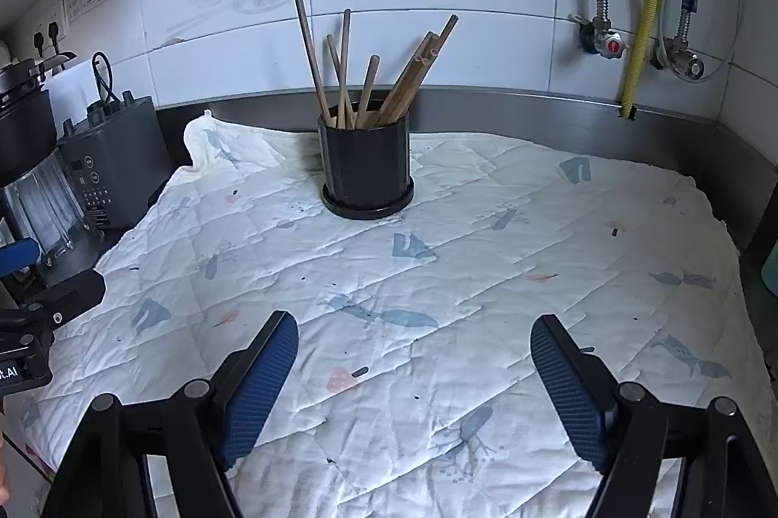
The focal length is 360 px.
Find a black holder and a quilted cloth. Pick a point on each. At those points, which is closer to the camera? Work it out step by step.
Black holder: at (366, 165), depth ~ 38.2 cm
Quilted cloth: at (415, 446), depth ~ 20.4 cm
Comparison: 20.4 < 38.2
Closer to the camera: quilted cloth
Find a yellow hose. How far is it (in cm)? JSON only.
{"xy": [652, 4], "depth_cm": 33.5}
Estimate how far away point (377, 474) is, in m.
0.186
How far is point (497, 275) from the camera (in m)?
0.336
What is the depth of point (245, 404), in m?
0.071
